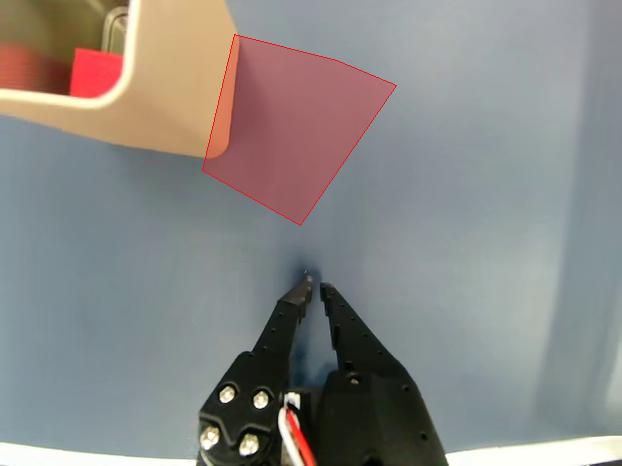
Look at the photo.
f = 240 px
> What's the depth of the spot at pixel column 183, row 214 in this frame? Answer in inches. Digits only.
6.2
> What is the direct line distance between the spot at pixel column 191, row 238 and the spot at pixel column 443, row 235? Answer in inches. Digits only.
6.6
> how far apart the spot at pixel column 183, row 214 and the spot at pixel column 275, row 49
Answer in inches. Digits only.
4.8
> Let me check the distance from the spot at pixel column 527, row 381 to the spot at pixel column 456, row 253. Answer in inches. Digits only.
4.2
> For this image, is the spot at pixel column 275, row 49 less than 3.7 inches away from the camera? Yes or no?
no
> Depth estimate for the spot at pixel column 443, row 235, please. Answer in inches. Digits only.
6.4
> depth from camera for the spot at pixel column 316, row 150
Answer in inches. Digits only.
6.2
